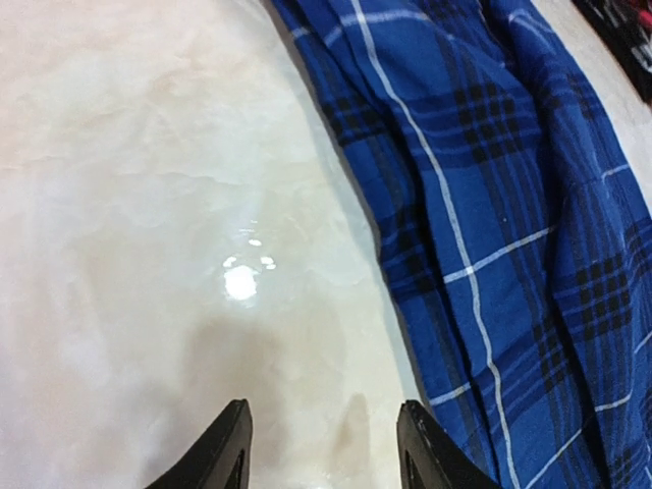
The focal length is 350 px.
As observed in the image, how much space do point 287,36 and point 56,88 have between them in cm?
12.9

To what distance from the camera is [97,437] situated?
10.2cm

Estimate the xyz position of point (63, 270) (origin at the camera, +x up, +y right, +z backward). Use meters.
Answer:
(-0.013, -0.107, -0.114)

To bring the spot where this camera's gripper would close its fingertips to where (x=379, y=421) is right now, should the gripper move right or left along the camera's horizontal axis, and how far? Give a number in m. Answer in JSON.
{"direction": "right", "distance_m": 0.023}

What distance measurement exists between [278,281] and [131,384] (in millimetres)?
73

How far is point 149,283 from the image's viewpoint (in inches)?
4.84

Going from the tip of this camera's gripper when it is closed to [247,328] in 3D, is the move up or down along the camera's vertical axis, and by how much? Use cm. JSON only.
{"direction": "up", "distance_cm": 1.8}

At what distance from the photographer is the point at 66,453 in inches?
3.76

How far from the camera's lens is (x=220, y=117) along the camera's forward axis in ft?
0.483

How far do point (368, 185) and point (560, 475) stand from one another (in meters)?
0.194

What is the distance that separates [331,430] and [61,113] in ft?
0.626

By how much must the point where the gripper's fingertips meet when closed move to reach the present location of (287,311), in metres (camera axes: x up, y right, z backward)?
(0.024, -0.014, -0.041)

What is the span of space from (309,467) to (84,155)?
0.542ft

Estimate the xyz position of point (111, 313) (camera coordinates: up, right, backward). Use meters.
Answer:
(-0.029, -0.083, -0.116)

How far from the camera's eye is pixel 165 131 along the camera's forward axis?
139mm

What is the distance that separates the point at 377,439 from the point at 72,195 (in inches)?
6.58

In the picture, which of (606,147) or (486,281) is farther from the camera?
(606,147)

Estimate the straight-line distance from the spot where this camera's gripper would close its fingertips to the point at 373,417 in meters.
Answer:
0.048

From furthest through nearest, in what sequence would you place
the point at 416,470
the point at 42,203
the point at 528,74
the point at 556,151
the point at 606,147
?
the point at 606,147 > the point at 528,74 > the point at 556,151 > the point at 42,203 > the point at 416,470

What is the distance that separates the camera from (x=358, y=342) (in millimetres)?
137

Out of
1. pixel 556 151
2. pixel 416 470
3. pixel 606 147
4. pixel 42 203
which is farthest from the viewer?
pixel 606 147

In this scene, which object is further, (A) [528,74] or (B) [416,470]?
(A) [528,74]

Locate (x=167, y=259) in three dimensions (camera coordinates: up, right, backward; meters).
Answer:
(-0.008, -0.061, -0.127)

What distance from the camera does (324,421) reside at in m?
0.126

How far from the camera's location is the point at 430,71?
0.484ft

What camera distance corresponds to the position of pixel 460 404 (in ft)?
0.418
